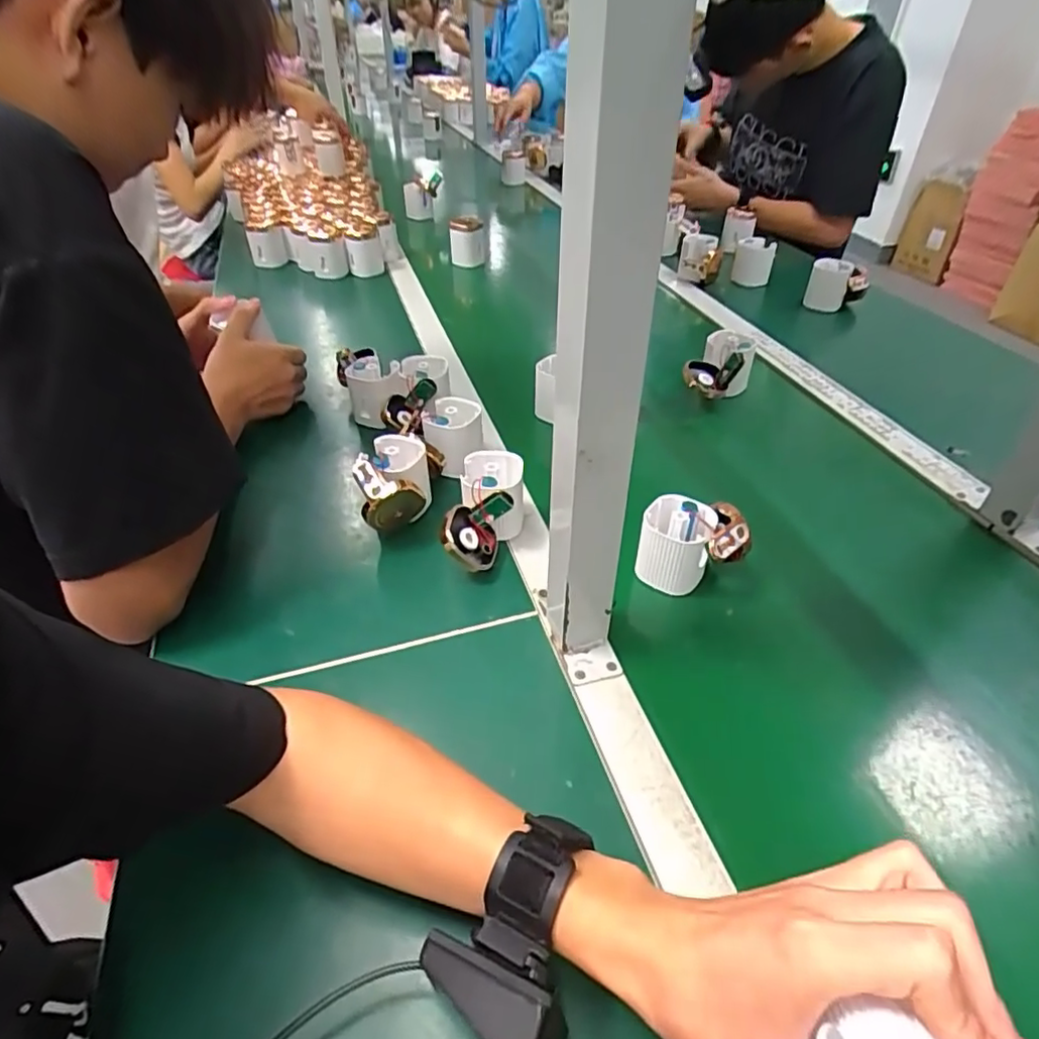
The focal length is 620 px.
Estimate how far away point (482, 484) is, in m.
0.54
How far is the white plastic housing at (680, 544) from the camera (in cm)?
52.4
